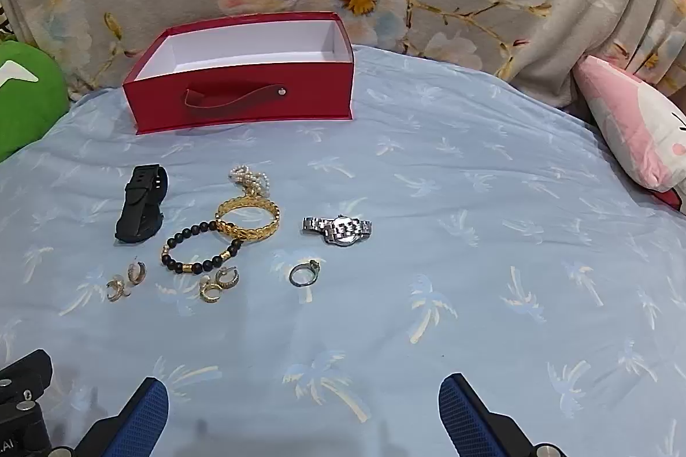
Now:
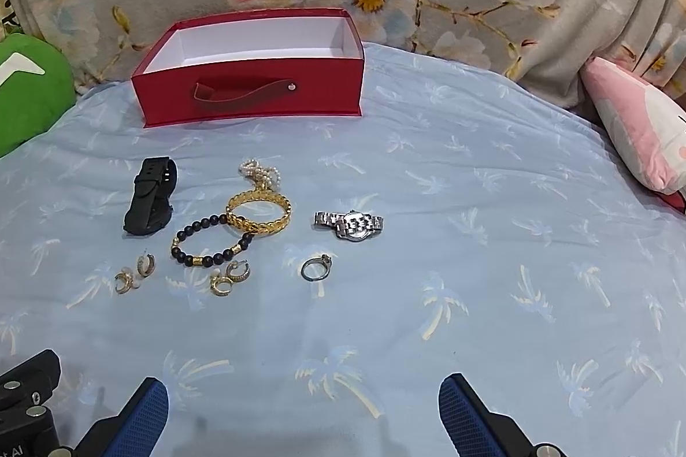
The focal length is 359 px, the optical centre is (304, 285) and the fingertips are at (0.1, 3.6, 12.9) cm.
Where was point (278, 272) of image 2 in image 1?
[266, 278]
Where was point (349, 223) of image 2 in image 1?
[337, 228]
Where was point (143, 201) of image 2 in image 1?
[134, 209]
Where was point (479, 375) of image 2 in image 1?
[474, 376]
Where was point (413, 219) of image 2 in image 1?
[402, 222]
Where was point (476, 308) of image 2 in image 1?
[465, 310]
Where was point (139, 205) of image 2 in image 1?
[130, 213]
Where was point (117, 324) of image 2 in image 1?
[108, 330]
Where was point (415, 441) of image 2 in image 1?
[413, 442]
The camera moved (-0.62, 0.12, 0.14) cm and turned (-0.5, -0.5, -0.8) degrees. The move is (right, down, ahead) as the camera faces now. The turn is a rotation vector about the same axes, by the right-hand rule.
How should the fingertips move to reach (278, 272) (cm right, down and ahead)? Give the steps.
Same point in image 1: (266, 278)
Lens distortion: small
With the camera's turn undone = (266, 278) rotated by (0.5, 0.5, 0.8) degrees = (269, 274)
Shift in x = 269 − 278 = -9 px, too small to triangulate
Depth by eye ≈ 26.5 cm
Right of the camera = (x − centre x) × depth / focal length = (278 − 304) × 26.5 / 359 = -1.9 cm
Down from the camera = (y − centre y) × depth / focal length = (272 − 285) × 26.5 / 359 = -1.0 cm
Offset = (right, down, depth) − fingertips = (-1.9, -1.0, 26.5) − (0.1, 3.6, 12.9) = (-2.0, -4.6, 13.6) cm
Would the fingertips close on that exact spot? no
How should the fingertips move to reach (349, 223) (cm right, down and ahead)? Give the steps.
Same point in image 1: (337, 228)
Lens distortion: small
With the camera's turn undone = (337, 228) rotated by (0.5, 0.5, 0.8) degrees = (341, 225)
Shift in x = 341 − 349 = -8 px, too small to triangulate
Depth by eye ≈ 28.9 cm
Right of the camera = (x − centre x) × depth / focal length = (349 − 304) × 28.9 / 359 = 3.6 cm
Down from the camera = (y − centre y) × depth / focal length = (223 − 285) × 28.9 / 359 = -5.0 cm
Offset = (right, down, depth) − fingertips = (3.6, -5.0, 28.9) − (0.1, 3.6, 12.9) = (3.5, -8.6, 16.0) cm
Would the fingertips close on that exact spot? no
